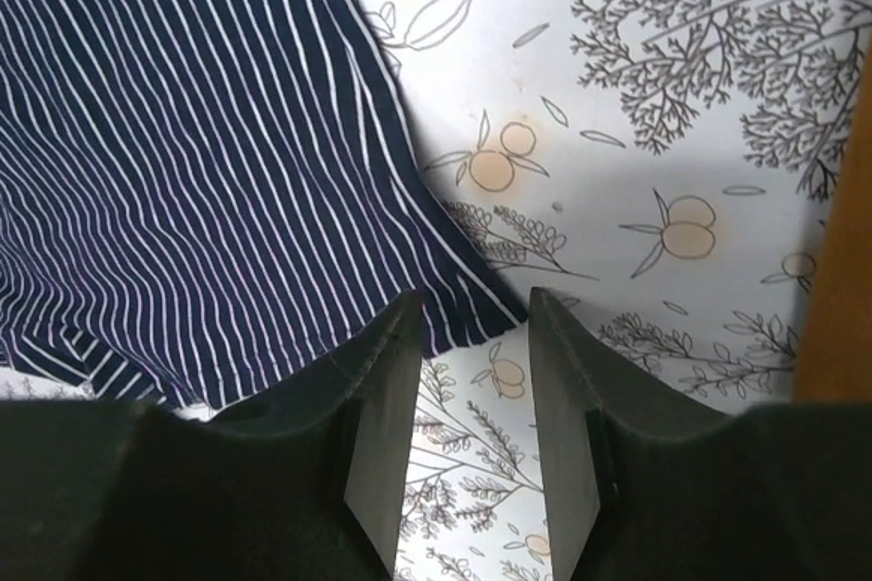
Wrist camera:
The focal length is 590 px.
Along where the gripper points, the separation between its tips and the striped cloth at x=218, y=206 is 0.04 meters.
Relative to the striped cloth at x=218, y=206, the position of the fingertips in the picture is lower.
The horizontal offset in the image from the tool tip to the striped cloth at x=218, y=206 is 0.08 meters left.
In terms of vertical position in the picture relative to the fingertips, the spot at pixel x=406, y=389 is further down.
